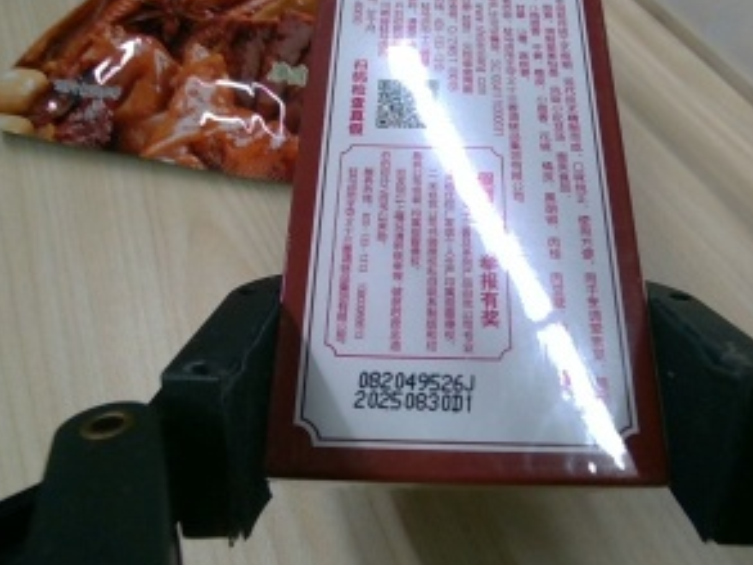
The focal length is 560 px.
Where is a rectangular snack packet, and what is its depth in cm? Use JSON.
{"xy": [160, 78], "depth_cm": 18.0}
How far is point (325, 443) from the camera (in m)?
0.070
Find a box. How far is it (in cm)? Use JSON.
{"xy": [466, 360], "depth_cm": 7.4}
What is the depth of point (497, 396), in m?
0.072
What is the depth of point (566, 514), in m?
0.122
